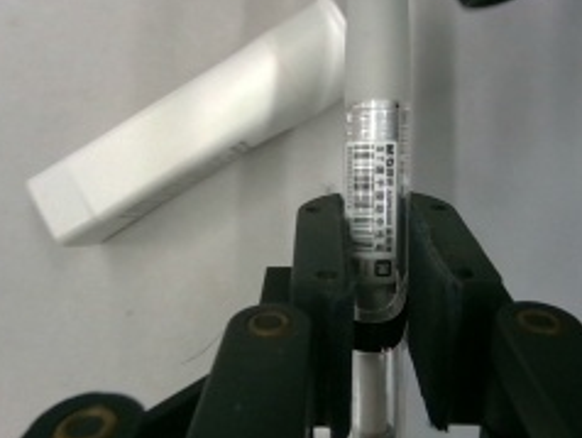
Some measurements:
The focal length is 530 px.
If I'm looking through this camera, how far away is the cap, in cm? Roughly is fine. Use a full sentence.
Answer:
The cap sits 13 centimeters from the camera.
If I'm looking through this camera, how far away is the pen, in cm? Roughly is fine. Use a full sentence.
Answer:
The pen sits 8 centimeters from the camera.
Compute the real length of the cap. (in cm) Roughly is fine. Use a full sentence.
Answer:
Measured end to end, the cap is approximately 2 centimeters.
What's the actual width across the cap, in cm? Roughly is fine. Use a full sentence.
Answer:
The width of the cap is 1 centimeter.
